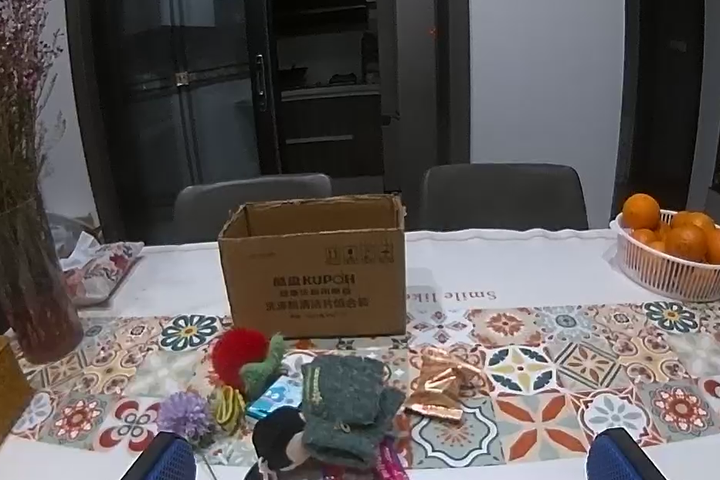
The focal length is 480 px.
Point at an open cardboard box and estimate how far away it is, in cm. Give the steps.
Pixel: (317, 265)
Edges: (223, 278), (404, 264)
Size in pixels = sqrt((404 - 223)^2 + (278 - 264)^2) = 182 px
True size: about 22.9 cm
Depth = focal length * true size / size in pixels = 480 * 22.9 / 182 = 60.4 cm
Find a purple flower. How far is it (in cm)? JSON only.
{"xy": [184, 412], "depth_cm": 43.5}
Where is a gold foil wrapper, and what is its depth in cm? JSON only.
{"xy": [439, 386], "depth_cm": 49.3}
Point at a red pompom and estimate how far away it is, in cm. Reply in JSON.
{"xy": [237, 352], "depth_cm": 50.8}
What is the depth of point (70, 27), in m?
1.357
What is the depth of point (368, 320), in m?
0.616
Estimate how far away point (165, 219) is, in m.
1.928
